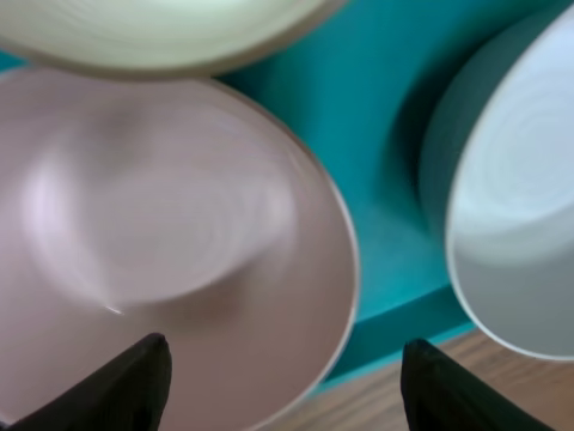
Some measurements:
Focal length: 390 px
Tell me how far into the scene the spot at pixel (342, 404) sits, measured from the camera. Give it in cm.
19.7 centimetres.

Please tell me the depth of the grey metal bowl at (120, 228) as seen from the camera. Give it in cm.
13.7 centimetres.

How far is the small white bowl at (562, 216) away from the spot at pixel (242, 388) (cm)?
14.3 centimetres.

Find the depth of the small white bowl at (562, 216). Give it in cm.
15.6 centimetres.

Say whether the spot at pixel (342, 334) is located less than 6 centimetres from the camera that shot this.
No.

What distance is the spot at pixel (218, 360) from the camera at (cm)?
14.3 centimetres.

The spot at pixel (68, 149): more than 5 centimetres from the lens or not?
Yes.

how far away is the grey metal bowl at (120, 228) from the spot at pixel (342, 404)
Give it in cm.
14.0 centimetres.

